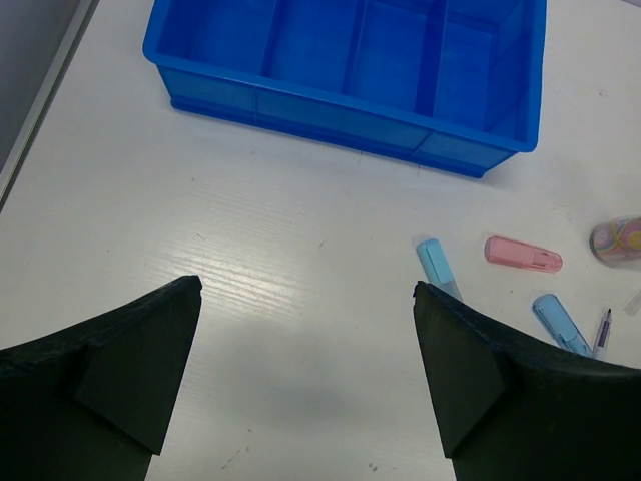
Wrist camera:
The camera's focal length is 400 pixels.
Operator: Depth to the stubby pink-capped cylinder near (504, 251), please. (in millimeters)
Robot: 406 mm
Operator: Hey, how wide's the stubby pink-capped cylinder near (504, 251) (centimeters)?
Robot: 2.6 cm
